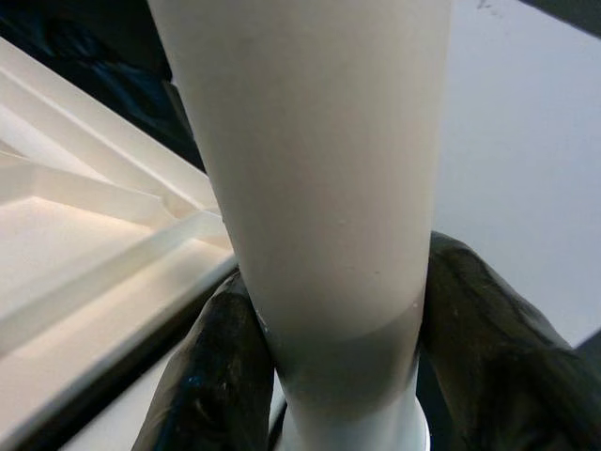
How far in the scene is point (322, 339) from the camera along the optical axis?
0.066m

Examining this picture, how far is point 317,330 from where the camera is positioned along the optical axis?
65 millimetres

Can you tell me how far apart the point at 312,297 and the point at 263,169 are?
22 millimetres

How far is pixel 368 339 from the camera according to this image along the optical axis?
0.067 m

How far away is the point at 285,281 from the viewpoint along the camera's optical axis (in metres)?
0.061

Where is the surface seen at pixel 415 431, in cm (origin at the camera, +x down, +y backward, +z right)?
(5.5, -9.9, 3.0)

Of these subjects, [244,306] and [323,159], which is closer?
[323,159]

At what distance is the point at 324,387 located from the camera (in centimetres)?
7.6

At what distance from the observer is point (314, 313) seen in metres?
0.063

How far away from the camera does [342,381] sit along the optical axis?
0.241 ft

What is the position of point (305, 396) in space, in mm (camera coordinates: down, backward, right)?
(37, -80, 1)

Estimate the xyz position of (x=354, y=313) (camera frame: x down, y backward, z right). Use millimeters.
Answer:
(15, -62, 9)

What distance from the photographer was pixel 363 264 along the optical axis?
5.8 cm

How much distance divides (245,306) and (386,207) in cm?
3.3

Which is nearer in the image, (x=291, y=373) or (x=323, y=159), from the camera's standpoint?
(x=323, y=159)

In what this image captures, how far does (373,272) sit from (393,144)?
0.77 inches

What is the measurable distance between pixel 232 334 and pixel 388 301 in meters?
0.027

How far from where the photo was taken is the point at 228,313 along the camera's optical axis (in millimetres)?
69
